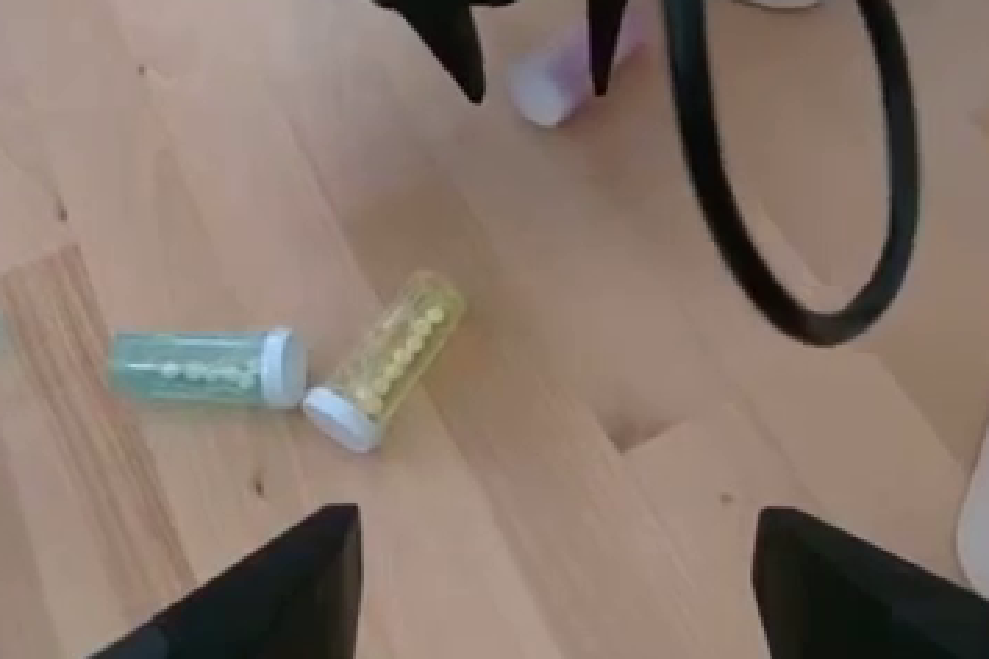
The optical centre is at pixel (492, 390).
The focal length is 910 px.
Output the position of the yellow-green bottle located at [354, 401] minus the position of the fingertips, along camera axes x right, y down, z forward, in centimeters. (-5.4, -1.4, 17.9)
